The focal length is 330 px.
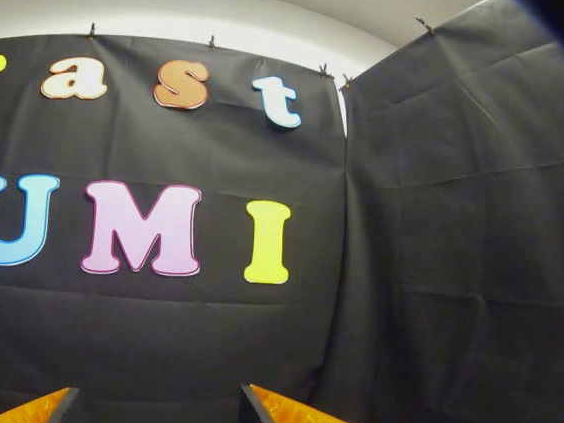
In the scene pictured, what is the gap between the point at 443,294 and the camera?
870 millimetres

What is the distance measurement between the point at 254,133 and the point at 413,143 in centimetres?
57.7

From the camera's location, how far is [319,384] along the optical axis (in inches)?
42.28

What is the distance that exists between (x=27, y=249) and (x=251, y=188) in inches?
28.83

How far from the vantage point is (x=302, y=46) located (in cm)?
155.0

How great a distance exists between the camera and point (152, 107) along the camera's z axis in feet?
3.307

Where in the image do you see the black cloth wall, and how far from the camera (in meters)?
(137,354), 0.757 meters

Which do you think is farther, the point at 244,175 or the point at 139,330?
the point at 244,175

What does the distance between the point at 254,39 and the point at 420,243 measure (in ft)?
4.073

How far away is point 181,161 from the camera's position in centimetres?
99.6

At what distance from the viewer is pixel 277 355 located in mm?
998

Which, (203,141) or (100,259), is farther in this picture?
(203,141)

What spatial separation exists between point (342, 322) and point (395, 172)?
63.1 centimetres

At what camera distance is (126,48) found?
3.431 ft

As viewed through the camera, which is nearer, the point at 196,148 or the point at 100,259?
the point at 100,259

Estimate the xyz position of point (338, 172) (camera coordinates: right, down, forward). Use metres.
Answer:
(0.235, -0.181, 1.314)

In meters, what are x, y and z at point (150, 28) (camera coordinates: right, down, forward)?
(-0.469, -0.959, 1.162)

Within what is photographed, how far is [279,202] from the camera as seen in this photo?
1132mm
